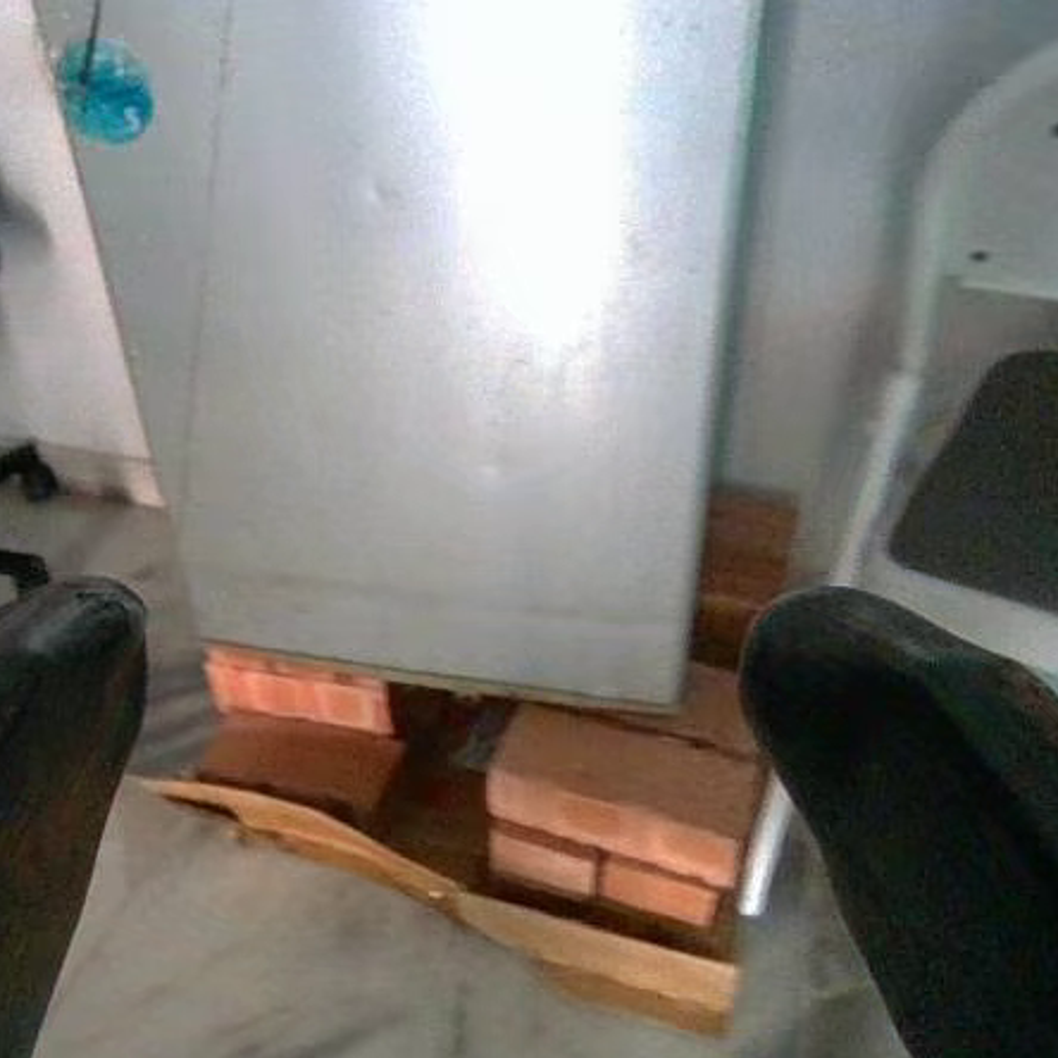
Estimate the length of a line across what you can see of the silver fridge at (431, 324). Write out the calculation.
Physical size: about 45.9 cm
Edges: (108, 288), (714, 356)
Size in the image = sqrt((714 - 108)^2 + (356 - 288)^2) = 610 px
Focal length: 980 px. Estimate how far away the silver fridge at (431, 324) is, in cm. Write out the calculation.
Depth = focal length * physical size / size in the image = 980 * 45.9 / 610 = 73.7 cm
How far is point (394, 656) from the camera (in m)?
0.891
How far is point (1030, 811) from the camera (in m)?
0.064
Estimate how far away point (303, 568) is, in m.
0.868
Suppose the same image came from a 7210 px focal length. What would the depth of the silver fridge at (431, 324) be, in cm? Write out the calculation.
Depth = focal length * physical size / size in the image = 7210 * 45.9 / 610 = 542.5 cm
